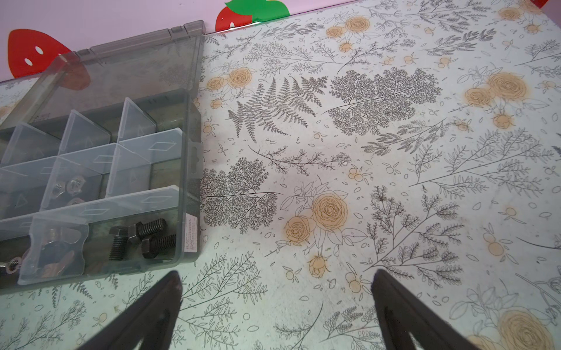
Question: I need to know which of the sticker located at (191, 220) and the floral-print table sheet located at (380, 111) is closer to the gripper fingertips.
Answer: The sticker — that one's closer.

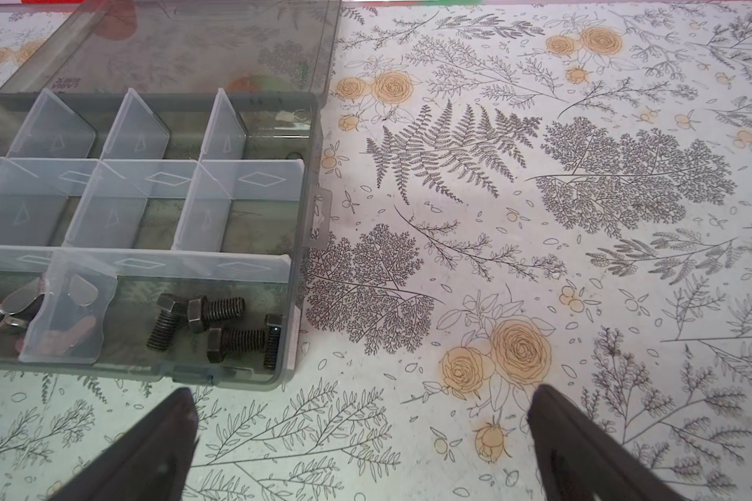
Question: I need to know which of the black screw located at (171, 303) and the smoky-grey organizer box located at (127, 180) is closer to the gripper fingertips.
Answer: The black screw — that one's closer.

